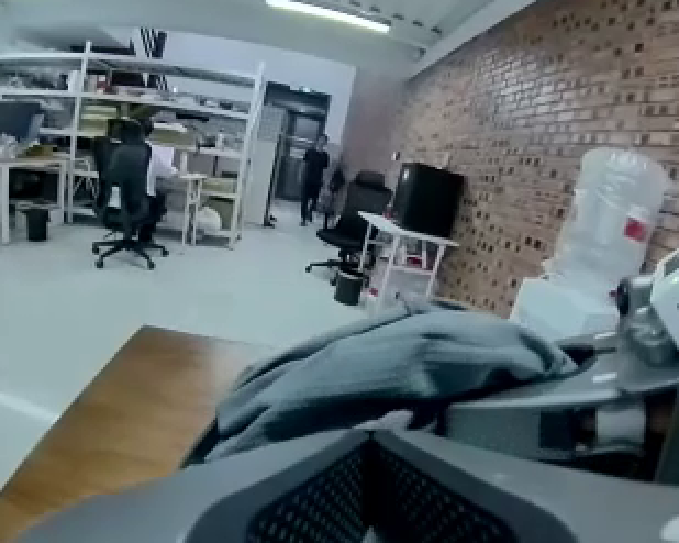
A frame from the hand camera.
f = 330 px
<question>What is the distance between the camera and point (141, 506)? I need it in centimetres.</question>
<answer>6.0 centimeters</answer>
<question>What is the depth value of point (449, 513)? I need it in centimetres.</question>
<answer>6.9 centimeters</answer>
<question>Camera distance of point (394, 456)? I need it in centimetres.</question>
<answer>9.0 centimeters</answer>
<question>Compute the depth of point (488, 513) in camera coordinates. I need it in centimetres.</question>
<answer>5.9 centimeters</answer>
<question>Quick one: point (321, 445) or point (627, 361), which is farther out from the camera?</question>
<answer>point (627, 361)</answer>
